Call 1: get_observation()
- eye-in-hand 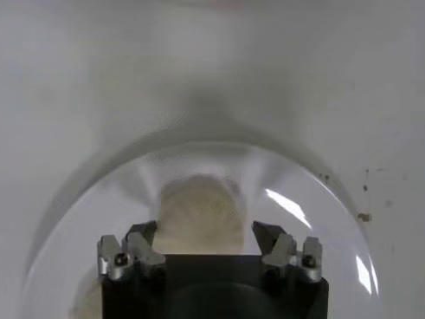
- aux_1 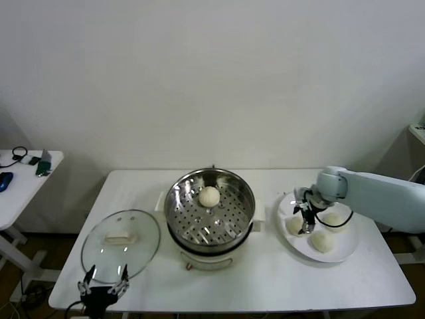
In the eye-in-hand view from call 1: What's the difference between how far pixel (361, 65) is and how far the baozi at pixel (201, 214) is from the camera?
4.5cm
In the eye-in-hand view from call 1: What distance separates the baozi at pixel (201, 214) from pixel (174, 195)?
3.0cm
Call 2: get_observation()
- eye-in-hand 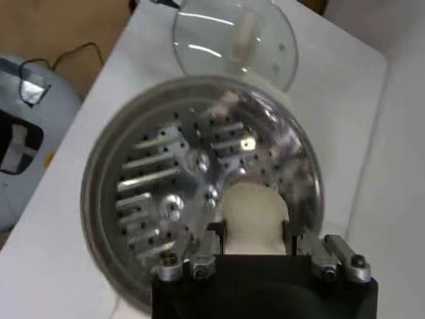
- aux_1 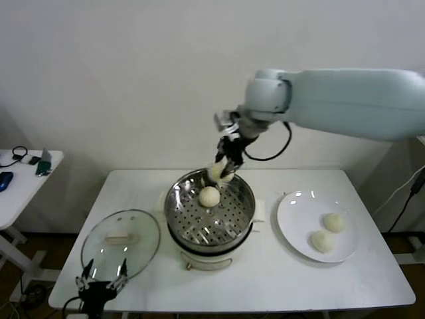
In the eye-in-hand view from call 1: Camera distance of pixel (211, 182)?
24.3cm
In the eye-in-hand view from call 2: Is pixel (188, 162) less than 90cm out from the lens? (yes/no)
Yes
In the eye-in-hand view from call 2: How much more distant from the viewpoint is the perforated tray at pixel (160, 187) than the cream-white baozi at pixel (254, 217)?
18.3cm
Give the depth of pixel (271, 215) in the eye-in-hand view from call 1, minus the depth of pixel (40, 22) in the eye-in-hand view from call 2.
-105.8cm
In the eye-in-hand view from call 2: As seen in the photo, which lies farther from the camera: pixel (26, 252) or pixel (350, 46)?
Pixel (350, 46)
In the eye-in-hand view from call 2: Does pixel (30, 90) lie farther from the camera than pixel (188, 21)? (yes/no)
Yes
